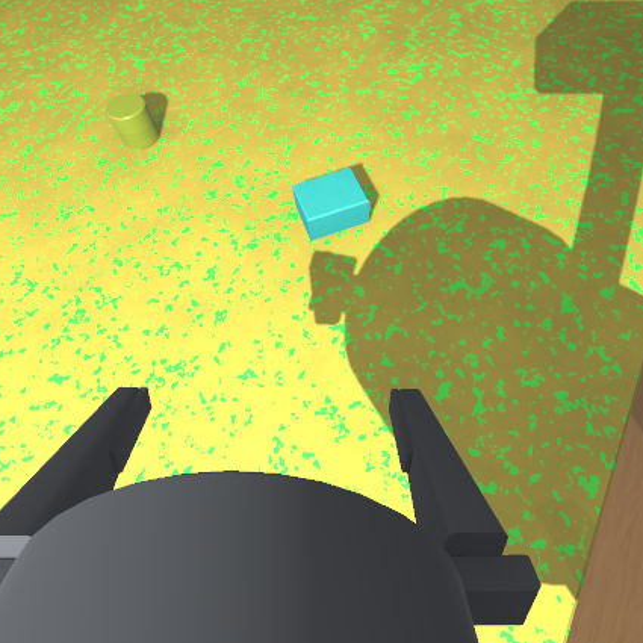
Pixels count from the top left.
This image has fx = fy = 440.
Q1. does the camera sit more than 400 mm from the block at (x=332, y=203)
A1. no

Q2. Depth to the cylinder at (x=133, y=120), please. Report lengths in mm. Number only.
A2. 333

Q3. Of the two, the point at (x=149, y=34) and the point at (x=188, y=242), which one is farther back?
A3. point at (x=149, y=34)

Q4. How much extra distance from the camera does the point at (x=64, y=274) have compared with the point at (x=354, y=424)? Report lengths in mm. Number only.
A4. 59

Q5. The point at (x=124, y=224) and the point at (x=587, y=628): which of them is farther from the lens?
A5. point at (x=587, y=628)

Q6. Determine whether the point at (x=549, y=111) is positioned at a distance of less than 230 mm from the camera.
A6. no

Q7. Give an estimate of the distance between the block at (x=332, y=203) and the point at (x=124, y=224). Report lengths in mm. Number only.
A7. 158

